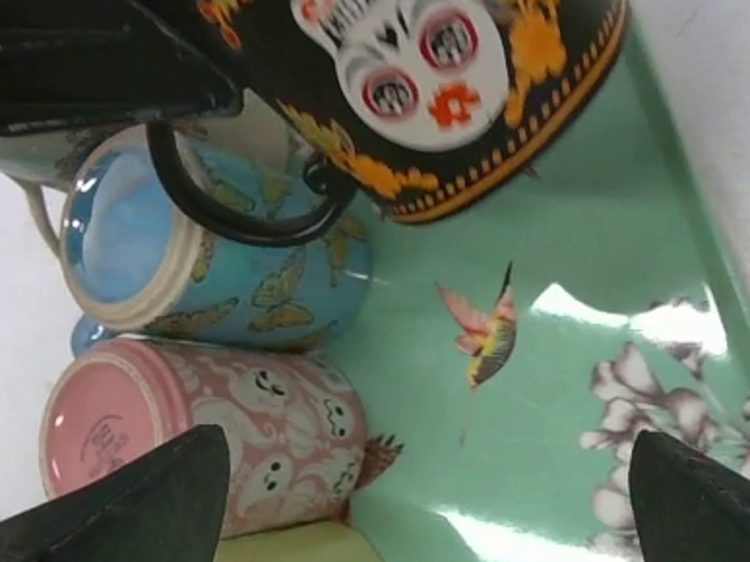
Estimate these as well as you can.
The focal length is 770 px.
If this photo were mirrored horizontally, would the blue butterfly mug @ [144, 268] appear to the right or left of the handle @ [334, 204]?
right
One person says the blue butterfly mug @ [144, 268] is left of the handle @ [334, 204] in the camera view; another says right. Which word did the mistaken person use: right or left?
right
